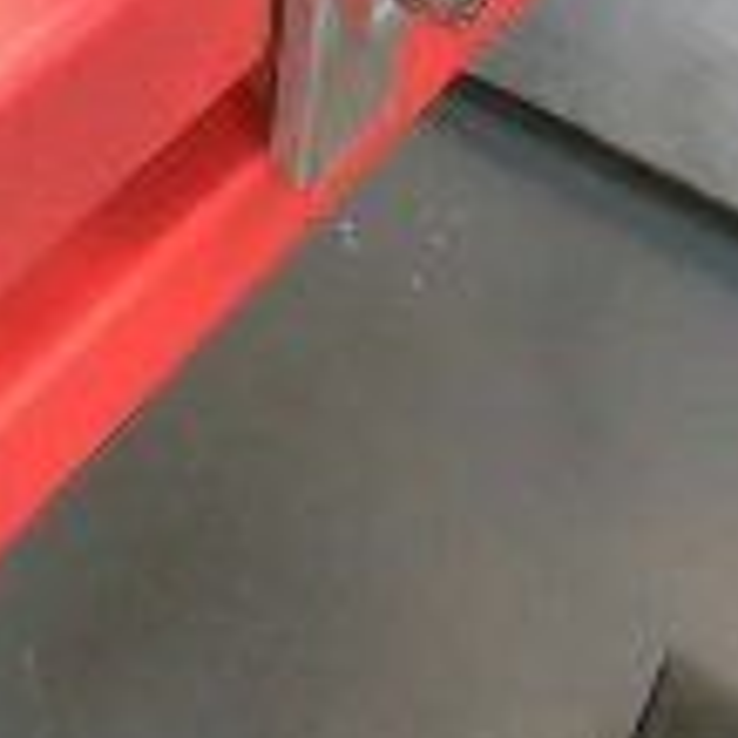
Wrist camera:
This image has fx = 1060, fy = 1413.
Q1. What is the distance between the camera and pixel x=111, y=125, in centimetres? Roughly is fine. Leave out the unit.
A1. 12

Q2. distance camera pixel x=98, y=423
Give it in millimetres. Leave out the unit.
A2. 147

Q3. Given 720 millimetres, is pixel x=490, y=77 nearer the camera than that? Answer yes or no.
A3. yes

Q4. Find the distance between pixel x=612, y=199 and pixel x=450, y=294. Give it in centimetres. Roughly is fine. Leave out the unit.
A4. 6

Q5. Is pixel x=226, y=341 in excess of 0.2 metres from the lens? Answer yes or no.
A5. yes

